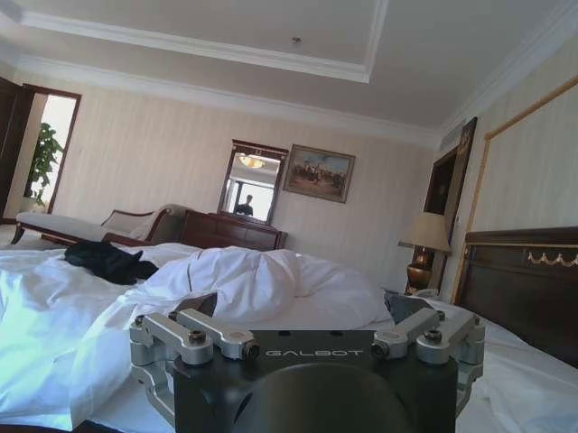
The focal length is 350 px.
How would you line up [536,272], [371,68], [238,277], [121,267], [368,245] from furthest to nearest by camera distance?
[368,245] > [371,68] > [536,272] > [121,267] > [238,277]

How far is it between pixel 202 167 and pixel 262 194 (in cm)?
87.5

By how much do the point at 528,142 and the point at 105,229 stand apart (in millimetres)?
4267

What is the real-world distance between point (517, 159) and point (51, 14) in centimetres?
463.5

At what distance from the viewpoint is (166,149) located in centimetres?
465.9

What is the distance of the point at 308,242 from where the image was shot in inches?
172.01

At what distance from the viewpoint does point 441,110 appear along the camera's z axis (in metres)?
3.684

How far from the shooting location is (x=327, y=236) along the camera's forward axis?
4.344m

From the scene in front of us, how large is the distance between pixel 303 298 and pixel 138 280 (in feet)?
1.964

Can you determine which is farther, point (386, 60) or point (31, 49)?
point (31, 49)

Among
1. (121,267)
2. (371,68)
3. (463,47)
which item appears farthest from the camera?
(371,68)

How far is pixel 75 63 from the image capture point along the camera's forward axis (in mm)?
4819

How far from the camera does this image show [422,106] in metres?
3.712

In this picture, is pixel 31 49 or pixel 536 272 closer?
pixel 536 272

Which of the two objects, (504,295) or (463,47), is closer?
(504,295)

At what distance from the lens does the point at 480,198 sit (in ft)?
8.577

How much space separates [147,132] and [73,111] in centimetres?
113.1

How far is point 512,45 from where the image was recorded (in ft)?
7.923

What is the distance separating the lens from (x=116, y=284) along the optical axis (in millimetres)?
1149

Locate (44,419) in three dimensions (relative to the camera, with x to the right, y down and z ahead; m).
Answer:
(-0.504, 0.421, 0.737)

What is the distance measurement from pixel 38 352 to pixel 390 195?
3.985m

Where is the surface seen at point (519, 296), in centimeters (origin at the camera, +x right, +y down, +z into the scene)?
(117.0, 38.6, 174.5)

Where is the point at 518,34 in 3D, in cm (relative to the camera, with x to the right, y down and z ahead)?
(153.6, -121.4, 230.0)
